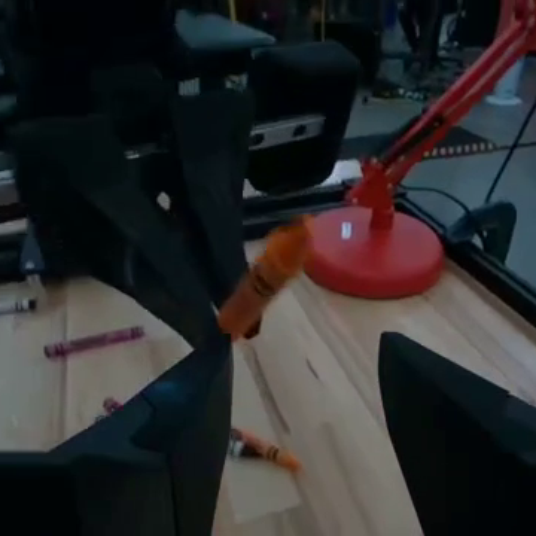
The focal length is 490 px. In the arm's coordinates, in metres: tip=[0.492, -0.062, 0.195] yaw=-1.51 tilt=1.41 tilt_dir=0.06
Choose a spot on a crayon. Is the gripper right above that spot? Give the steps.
Crayon: at (262, 280)
Going straight down, the gripper lands at: (306, 352)
Gap right in the image ≈ -0.010 m
Gap up in the image ≈ 0.001 m
Image right, in the arm's axes = (cos(yaw), sin(yaw)) = (cos(-1.51), sin(-1.51)) = (0.061, -0.998)
Image up, in the arm's axes = (-sin(yaw), cos(yaw)) = (0.998, 0.061)
Move = gap right · image right + gap up · image up = -0.010 · (0.061, -0.998) + 0.001 · (0.998, 0.061) = (0.000, 0.010) m
Goal = tip + move = (0.492, -0.062) + (0.000, 0.010) = (0.492, -0.052) m
Distance to move = √(0.000² + 0.010²) = 0.010 m
Lined up (within 0.02 m)? 0.010 < 0.02, so yes
